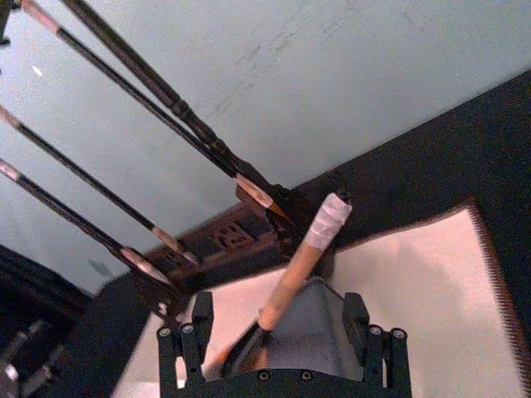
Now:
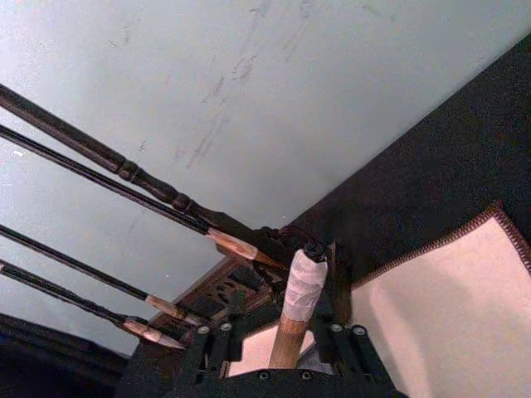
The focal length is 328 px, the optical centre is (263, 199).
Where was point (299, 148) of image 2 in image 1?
[311, 126]
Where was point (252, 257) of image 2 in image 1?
[268, 205]
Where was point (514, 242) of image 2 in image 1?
[480, 232]
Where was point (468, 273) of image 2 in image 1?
[437, 248]
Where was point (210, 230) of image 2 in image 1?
[237, 174]
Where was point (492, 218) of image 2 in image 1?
[466, 209]
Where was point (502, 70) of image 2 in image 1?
[498, 95]
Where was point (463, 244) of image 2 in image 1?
[437, 227]
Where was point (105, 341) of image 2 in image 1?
[72, 275]
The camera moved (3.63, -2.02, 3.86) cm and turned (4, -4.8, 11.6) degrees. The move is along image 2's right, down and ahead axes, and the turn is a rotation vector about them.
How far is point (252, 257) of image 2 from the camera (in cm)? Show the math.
In image 1: (268, 205)
Lens distortion: small
Corrected for the turn = (268, 205) rotated by (-4, 4.8, -11.6) degrees = (299, 224)
Disparity in x = 299 - 252 = 47 px
Pixels from centre = 299 - 263 = 36 px
Depth = (focal length × move right - pixels from centre × move ahead) / disparity = (328 × 3.63 - 36 × 3.86) / 47 = (1190.64 - 138.96) / 47 = 1051.68 / 47 = 22.4 cm
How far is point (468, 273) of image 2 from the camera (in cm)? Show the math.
In image 1: (437, 248)
Lens distortion: small
Corrected for the turn = (437, 248) rotated by (-4, 4.8, -11.6) degrees = (485, 233)
Disparity in y = 233 - 273 = -40 px
Pixels from centre = 233 - 199 = 34 px
Depth = (focal length × move down - pixels from centre × move ahead) / disparity = (328 × (-2.02) - 34 × 3.86) / (-40) = (-662.56 - 131.24) / (-40) = -793.8 / (-40) = 19.8 cm
